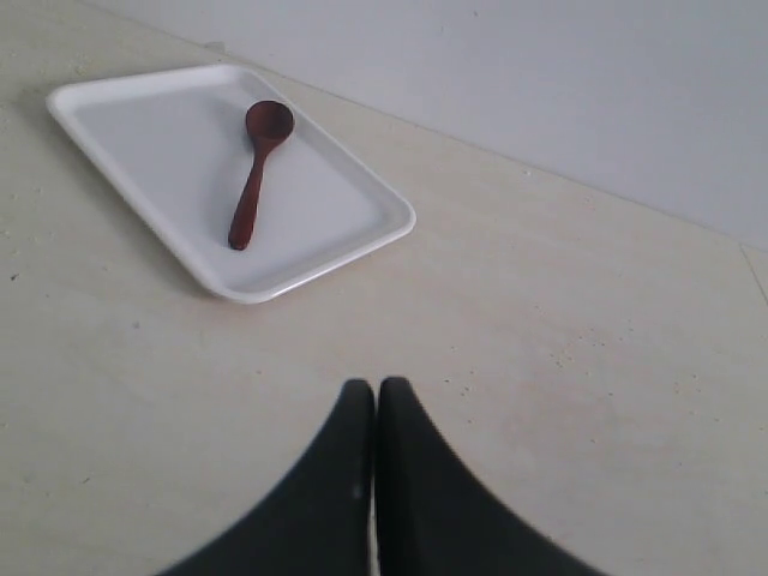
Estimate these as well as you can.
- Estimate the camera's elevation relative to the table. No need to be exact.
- The camera is at 29 cm.
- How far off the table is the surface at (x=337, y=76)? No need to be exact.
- Its height is 2 cm.
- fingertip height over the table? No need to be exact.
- The drop is 19 cm.
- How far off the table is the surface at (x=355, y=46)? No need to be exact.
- Its height is 6 cm.
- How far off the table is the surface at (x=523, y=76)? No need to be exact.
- It's 9 cm up.
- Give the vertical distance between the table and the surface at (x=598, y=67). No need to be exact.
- Its height is 12 cm.
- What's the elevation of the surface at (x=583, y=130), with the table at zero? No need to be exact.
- It's 6 cm up.
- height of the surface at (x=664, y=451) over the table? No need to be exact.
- It's 0 cm up.
